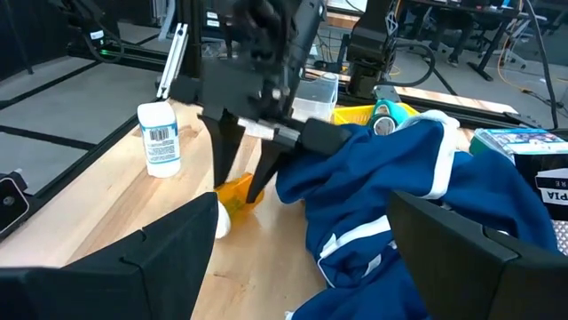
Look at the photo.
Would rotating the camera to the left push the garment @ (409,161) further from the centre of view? yes
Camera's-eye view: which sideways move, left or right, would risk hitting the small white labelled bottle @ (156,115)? left
